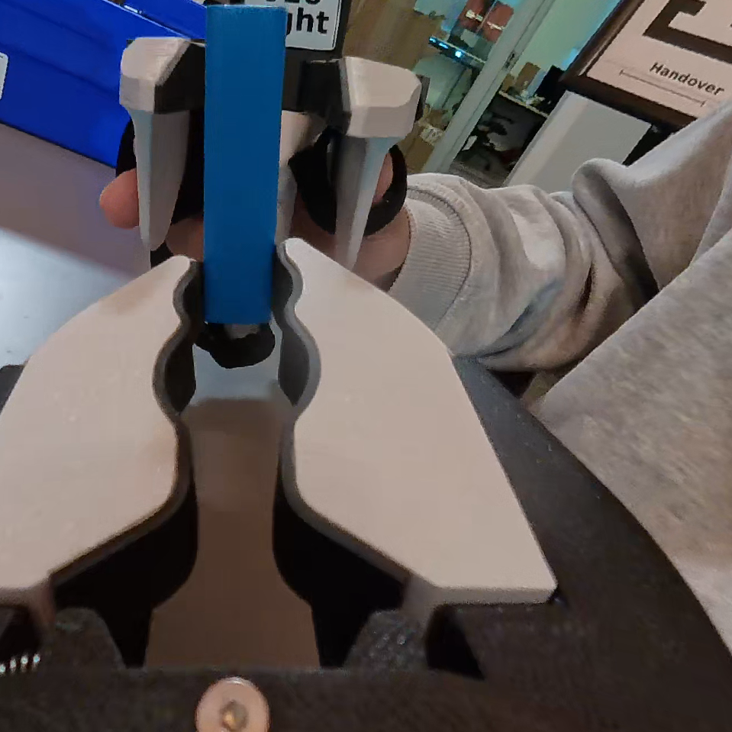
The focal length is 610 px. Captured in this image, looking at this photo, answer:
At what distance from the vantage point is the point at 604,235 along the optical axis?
15.50 inches

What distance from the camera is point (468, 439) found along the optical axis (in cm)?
8.7

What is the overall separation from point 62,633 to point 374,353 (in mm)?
58

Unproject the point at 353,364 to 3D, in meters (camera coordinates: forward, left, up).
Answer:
(0.095, 0.003, 0.001)

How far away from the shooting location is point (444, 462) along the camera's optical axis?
0.272 feet

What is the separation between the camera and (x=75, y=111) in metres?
0.363

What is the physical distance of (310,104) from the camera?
0.600 ft

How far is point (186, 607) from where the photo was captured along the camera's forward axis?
0.186 metres

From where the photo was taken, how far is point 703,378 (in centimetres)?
28.1

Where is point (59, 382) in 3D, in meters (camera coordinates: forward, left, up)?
(0.083, 0.045, -0.002)

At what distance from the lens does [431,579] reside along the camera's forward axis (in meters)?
0.070

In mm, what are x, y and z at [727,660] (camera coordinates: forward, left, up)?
(69, -32, -27)

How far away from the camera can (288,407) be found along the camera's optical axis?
11.52 inches
